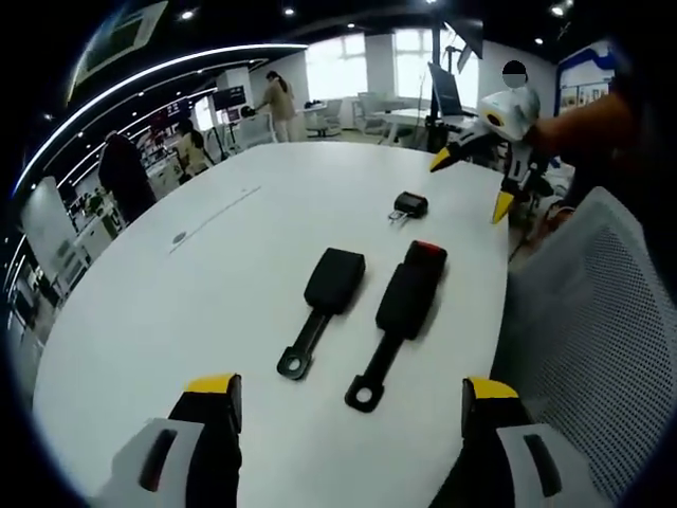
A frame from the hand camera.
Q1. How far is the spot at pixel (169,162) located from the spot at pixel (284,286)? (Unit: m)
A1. 2.872 m

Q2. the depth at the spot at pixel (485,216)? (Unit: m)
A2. 0.350 m

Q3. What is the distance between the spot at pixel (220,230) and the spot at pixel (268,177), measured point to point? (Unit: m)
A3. 0.235 m

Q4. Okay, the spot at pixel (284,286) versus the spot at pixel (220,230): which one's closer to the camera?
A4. the spot at pixel (284,286)

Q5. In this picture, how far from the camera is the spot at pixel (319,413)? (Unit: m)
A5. 0.166 m

